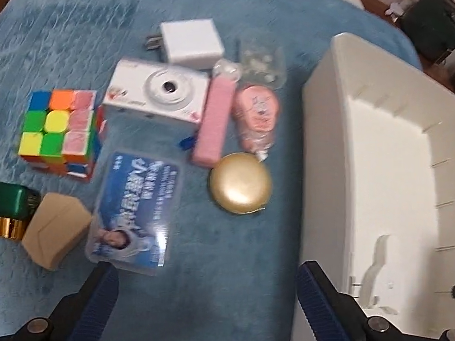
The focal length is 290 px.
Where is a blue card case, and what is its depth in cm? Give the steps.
Location: (135, 214)
Endpoints: (121, 269), (148, 156)
Size in pixels = √((148 - 121)² + (269 - 156)²) = 116 px
Real size ≈ 8.7 cm
Distance = focal length × real size / size in pixels = 290 × 8.7 / 116 = 21.8 cm
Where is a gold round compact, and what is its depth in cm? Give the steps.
Location: (240, 183)
Endpoints: (208, 183), (272, 183)
Size in pixels = 272 - 208 = 64 px
Real size ≈ 5.6 cm
Distance = focal length × real size / size in pixels = 290 × 5.6 / 64 = 25.4 cm
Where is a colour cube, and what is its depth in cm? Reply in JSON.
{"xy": [59, 131], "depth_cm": 18.9}
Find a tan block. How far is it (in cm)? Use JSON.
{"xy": [56, 231], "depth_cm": 19.9}
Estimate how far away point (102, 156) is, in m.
0.244
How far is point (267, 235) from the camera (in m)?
0.256
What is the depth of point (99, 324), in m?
0.086
